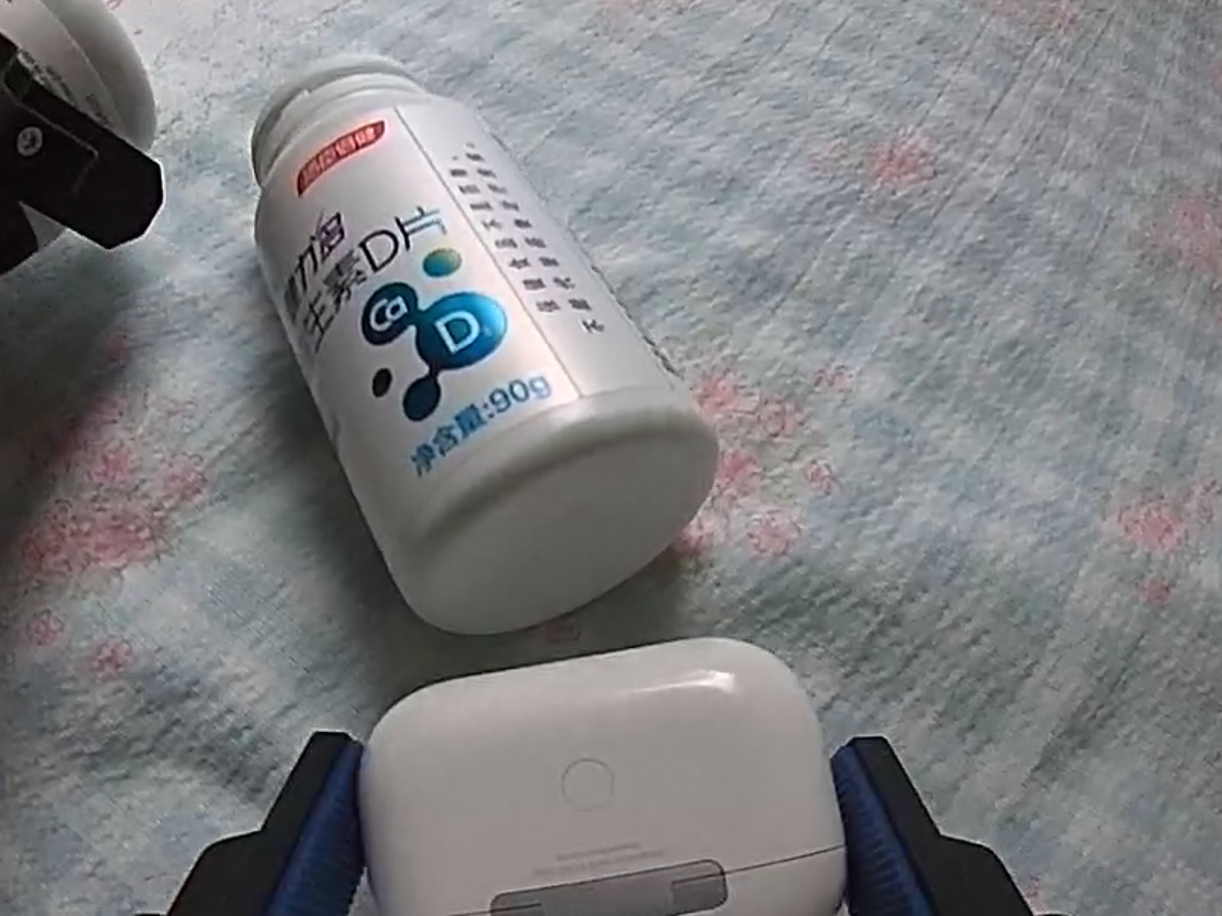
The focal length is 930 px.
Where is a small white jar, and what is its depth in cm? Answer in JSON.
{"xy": [519, 445], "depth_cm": 11.6}
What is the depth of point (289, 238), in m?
0.141
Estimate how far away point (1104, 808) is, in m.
0.138
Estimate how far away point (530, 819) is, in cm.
10.3
